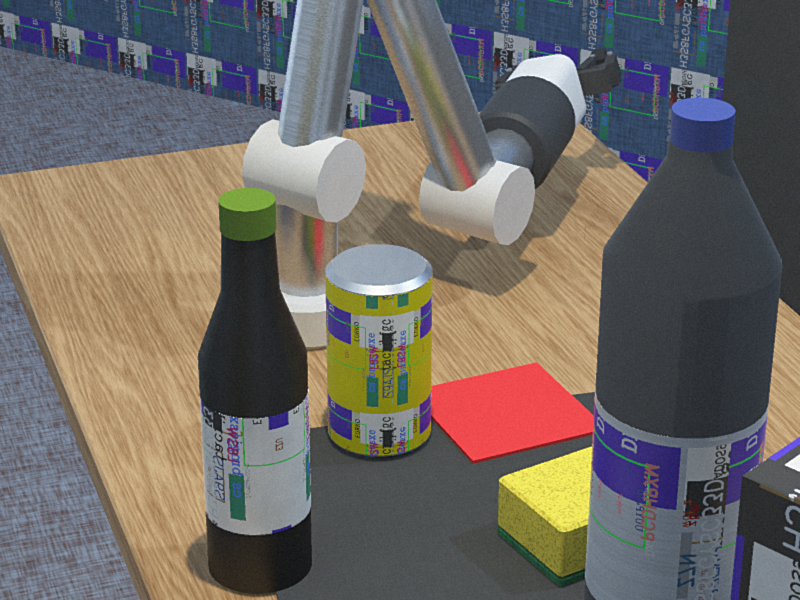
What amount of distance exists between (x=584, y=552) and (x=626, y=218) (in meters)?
0.24

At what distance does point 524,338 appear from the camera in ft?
4.60

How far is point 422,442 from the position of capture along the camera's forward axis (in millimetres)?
1261

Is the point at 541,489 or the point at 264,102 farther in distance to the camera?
the point at 264,102

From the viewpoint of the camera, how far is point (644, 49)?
148.24 inches

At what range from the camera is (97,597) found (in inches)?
107.03

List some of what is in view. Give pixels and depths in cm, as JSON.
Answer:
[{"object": "tile", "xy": [508, 412], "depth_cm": 130.1}]

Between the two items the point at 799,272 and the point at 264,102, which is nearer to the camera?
the point at 799,272

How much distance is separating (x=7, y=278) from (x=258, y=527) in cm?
255.7

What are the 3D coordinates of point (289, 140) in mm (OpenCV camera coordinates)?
(-74, -107, 1338)

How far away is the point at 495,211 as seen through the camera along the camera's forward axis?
140.3 cm

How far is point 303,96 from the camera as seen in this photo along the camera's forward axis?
1.33 meters

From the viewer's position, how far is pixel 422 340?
4.024 feet

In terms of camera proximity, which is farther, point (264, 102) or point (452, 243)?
point (264, 102)

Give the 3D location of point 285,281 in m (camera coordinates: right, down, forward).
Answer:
(-0.079, -0.013, 1.381)

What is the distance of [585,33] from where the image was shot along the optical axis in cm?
381.8

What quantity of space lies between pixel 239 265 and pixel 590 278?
492mm

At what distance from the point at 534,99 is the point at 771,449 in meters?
0.37
